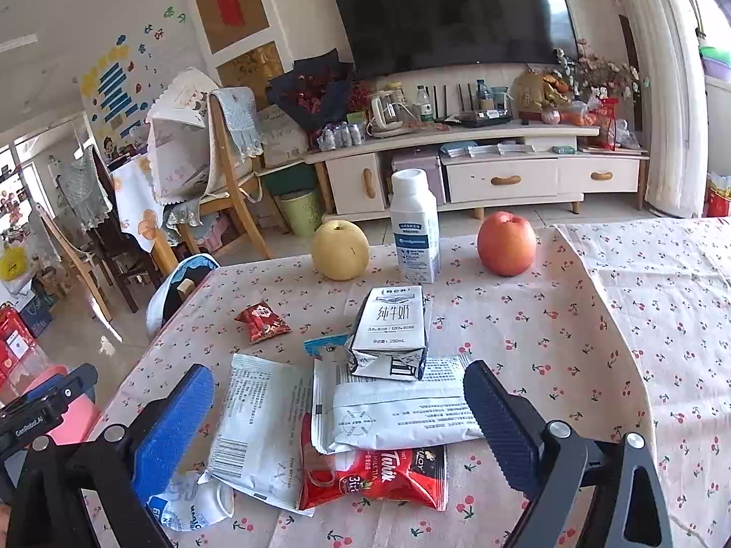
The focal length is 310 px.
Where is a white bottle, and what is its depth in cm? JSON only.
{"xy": [413, 208], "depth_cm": 33.0}
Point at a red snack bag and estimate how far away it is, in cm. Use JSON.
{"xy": [402, 474], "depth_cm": 17.2}
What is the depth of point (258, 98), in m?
1.54
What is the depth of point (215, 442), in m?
0.21
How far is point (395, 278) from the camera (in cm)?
40.6
